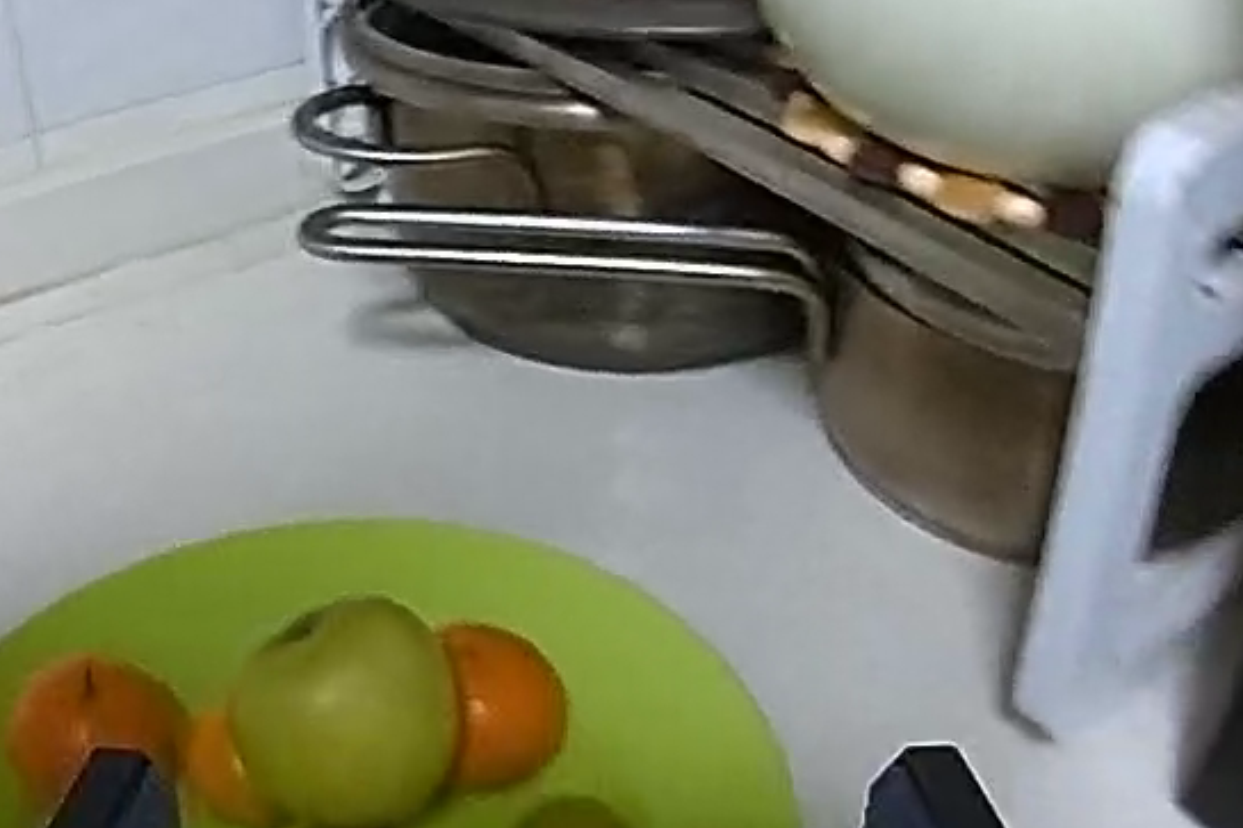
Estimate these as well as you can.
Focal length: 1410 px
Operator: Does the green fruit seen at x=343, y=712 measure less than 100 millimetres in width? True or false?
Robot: True.
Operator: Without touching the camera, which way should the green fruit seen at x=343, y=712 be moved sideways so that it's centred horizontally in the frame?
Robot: Right.
